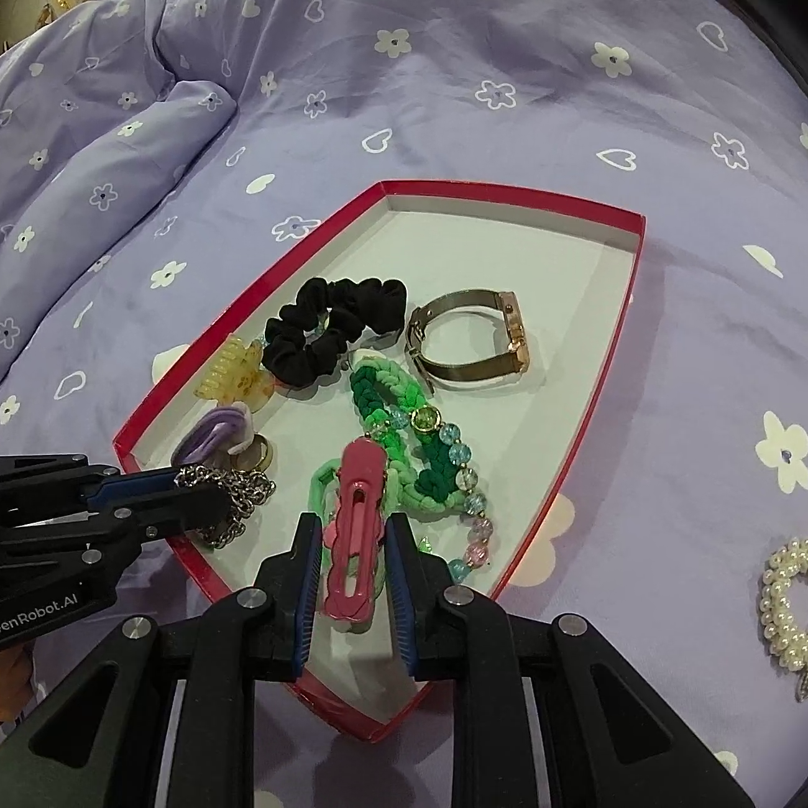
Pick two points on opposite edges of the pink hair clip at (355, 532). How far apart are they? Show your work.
Real size: about 1.8 cm
Opposite edges: (325, 529), (382, 536)
Size in pixels = sqrt((382 - 325)^2 + (536 - 529)^2) = 57 px
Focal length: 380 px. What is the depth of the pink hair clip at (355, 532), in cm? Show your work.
Distance from the camera = focal length * real size / size in pixels = 380 * 1.8 / 57 = 12.0 cm
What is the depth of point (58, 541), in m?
0.094
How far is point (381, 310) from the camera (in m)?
0.190
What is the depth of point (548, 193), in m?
0.189
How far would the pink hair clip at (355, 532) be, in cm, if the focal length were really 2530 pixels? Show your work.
Distance from the camera = focal length * real size / size in pixels = 2530 * 1.8 / 57 = 79.9 cm
